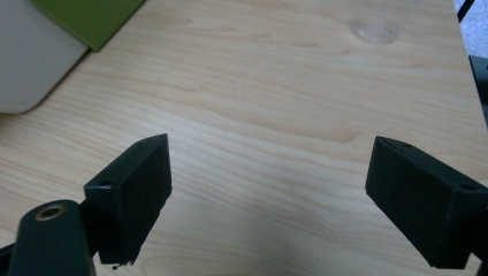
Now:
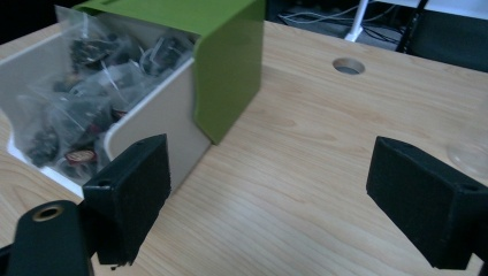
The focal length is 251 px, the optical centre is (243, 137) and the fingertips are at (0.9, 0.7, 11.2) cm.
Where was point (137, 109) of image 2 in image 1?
out of view
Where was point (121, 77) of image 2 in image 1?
out of view
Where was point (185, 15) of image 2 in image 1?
out of view
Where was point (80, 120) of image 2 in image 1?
out of view
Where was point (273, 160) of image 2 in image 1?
[163, 57]
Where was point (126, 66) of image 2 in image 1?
out of view
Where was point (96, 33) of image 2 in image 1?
out of view
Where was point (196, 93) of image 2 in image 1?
out of view
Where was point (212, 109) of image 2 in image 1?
out of view
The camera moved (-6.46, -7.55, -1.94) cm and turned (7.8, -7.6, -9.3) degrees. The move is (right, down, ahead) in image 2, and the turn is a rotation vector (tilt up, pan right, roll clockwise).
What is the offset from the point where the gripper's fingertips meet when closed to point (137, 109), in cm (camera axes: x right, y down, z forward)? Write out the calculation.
In image 1: out of view, so can't triangulate
Depth by eye ≈ 15.5 cm
Right of the camera = (x − centre x) × depth ÷ focal length = (137 − 243) × 15.5 ÷ 251 = -6.5 cm
Down from the camera = (y − centre y) × depth ÷ focal length = (109 − 137) × 15.5 ÷ 251 = -1.7 cm
Offset = (right, down, depth) − fingertips = (-6.5, -1.7, 15.5) − (0.9, 0.7, 11.2) = (-7.4, -2.4, 4.3) cm
Between the fingers? no
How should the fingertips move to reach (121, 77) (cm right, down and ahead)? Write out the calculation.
In image 1: out of view, so can't triangulate
Depth by eye ≈ 20.8 cm
Right of the camera = (x − centre x) × depth ÷ focal length = (121 − 243) × 20.8 ÷ 251 = -10.1 cm
Down from the camera = (y − centre y) × depth ÷ focal length = (77 − 137) × 20.8 ÷ 251 = -5.0 cm
Offset = (right, down, depth) − fingertips = (-10.1, -5.0, 20.8) − (0.9, 0.7, 11.2) = (-11.0, -5.7, 9.6) cm
Between the fingers? no
